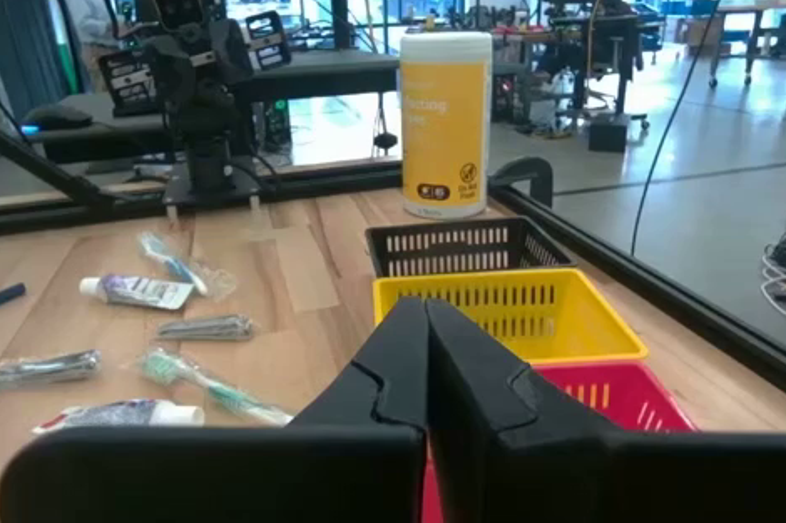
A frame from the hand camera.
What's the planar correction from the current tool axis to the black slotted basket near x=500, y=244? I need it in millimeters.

104mm right and 144mm down

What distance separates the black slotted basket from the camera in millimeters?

518mm

